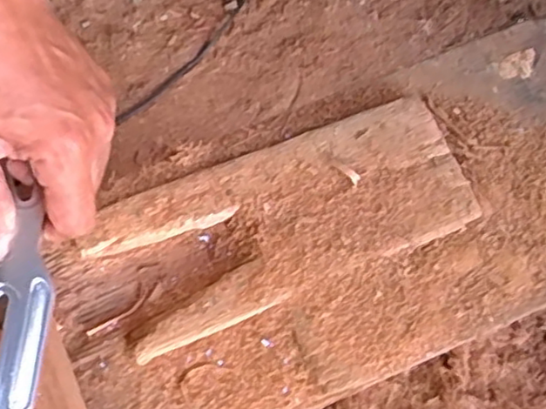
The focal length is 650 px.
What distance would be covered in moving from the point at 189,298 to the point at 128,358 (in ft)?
0.179

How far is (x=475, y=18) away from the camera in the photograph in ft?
4.350

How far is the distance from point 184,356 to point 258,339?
4.9cm

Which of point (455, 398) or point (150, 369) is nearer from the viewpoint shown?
point (150, 369)

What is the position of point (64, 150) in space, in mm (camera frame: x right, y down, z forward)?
(-103, -26, 326)

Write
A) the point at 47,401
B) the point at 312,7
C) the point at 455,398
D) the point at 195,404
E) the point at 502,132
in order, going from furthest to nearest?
the point at 312,7 > the point at 455,398 > the point at 502,132 > the point at 195,404 > the point at 47,401

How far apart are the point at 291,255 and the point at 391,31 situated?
0.990 meters

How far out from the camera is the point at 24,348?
33.7 centimetres

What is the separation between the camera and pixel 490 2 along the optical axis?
4.367ft

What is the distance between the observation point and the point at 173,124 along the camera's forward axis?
1.226m

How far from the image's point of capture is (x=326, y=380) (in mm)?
410

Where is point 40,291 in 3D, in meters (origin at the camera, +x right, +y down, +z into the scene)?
(-0.121, 0.046, 0.345)

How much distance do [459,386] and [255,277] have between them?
1.831ft

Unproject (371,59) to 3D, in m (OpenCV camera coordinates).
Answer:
(0.196, -0.289, 1.287)

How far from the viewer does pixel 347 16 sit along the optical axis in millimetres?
1323

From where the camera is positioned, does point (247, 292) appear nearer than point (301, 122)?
Yes

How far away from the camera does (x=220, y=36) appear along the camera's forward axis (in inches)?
50.88

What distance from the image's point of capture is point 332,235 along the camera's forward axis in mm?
434

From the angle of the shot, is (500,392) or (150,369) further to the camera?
(500,392)

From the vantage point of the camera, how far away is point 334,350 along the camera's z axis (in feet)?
1.348

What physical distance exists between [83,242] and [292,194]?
0.472 ft

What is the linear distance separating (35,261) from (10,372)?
0.187 ft

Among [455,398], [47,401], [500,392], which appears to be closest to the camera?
[47,401]
